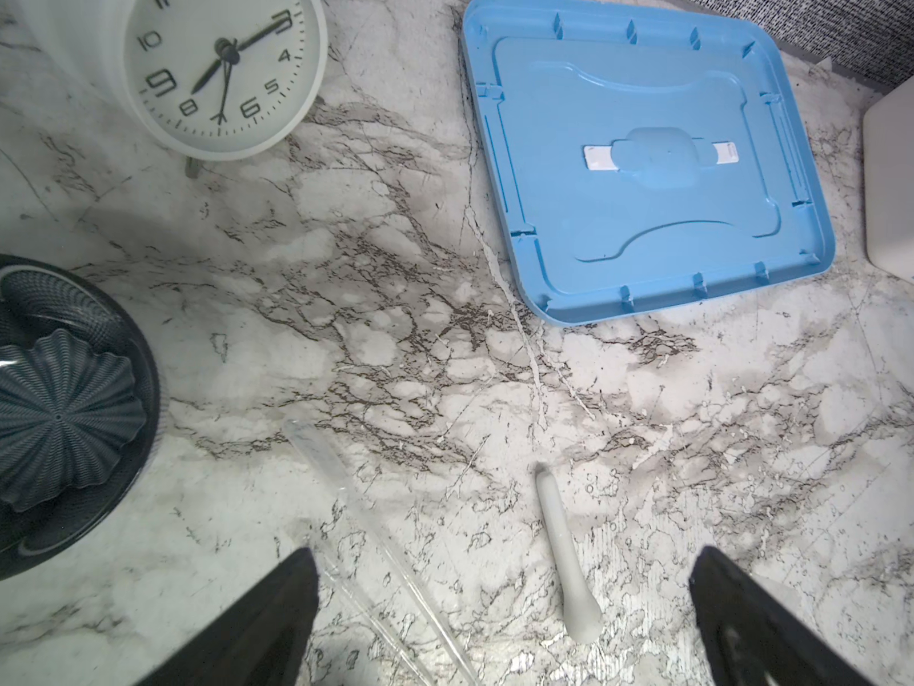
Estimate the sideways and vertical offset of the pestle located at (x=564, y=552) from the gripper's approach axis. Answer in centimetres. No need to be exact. right by 4 centimetres / down by 13 centimetres
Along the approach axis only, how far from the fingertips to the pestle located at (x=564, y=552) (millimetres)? around 105 millimetres
